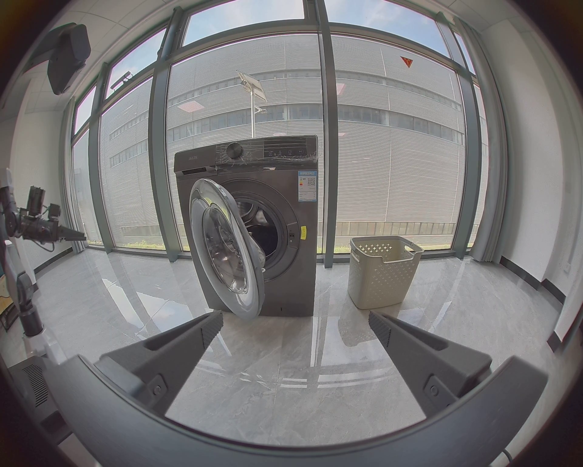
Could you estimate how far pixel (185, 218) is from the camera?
610mm

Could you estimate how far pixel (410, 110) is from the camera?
861mm

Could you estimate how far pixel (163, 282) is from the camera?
1000mm

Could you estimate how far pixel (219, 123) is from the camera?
1018mm

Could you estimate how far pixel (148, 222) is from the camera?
1347mm

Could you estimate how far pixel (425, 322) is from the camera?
614mm

